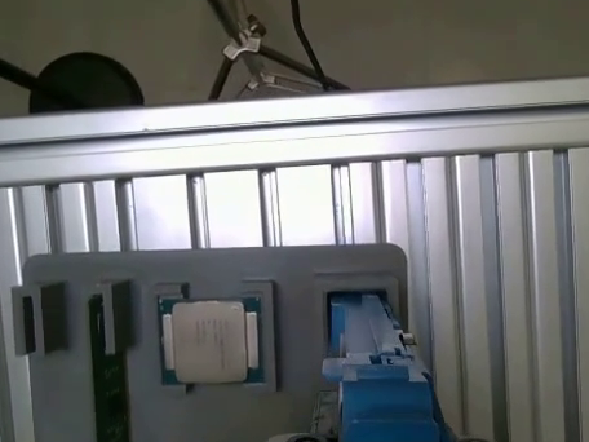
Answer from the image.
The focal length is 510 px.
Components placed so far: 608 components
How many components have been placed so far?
A total of 608 components have been placed so far.
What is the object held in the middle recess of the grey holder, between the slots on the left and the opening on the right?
It is a computer processor chip with a silver metal lid.
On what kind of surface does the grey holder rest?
It rests on a ridged, silver-coloured metal surface.
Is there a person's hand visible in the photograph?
No, there is no person's hand visible in the photograph.
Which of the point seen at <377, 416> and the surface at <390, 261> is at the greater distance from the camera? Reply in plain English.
Seen from the camera, of the point seen at <377, 416> and the surface at <390, 261> the further one is the surface at <390, 261>.
